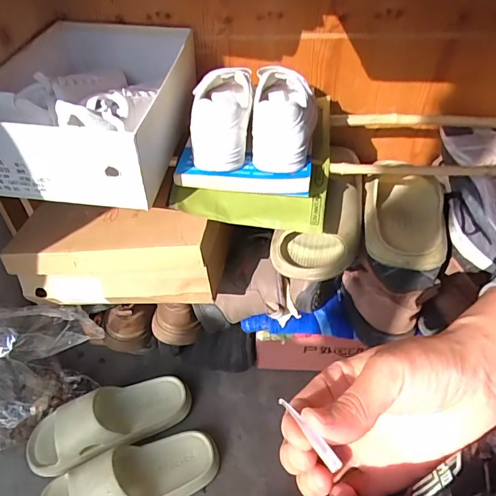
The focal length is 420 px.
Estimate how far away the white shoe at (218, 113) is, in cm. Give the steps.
Edge pixels: (225, 67), (216, 172)
Real span parallel to the image plane: about 12.4 cm
Apparent span = sqrt((225 - 216)^2 + (172 - 67)^2) = 105 px
Distance from the camera = focal length * real span / apparent span = 420 * 12.4 / 105 = 49.6 cm
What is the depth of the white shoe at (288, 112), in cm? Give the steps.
Edge pixels: (288, 68), (280, 173)
Real span parallel to the image plane: about 12.7 cm
Apparent span = sqrt((288 - 280)^2 + (173 - 68)^2) = 105 px
Distance from the camera = focal length * real span / apparent span = 420 * 12.7 / 105 = 50.8 cm
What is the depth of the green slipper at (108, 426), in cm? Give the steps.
Edge pixels: (25, 457), (188, 387)
Real span parallel to the image plane: about 28.2 cm
Apparent span = sqrt((188 - 25)^2 + (457 - 387)^2) = 177 px
Distance from the camera = focal length * real span / apparent span = 420 * 28.2 / 177 = 66.9 cm
